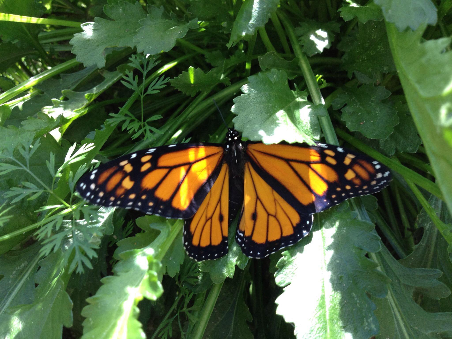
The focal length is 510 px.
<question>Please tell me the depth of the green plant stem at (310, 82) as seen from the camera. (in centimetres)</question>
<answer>16.7</answer>
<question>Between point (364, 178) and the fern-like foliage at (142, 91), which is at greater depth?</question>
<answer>fern-like foliage at (142, 91)</answer>
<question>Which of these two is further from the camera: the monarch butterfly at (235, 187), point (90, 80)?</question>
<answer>point (90, 80)</answer>
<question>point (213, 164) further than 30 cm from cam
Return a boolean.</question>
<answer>false</answer>
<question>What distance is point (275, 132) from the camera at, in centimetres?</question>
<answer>14.4</answer>
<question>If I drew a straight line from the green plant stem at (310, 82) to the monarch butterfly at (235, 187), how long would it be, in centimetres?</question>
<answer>4.3</answer>
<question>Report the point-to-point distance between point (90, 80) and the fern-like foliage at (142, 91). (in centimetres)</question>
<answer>4.9</answer>
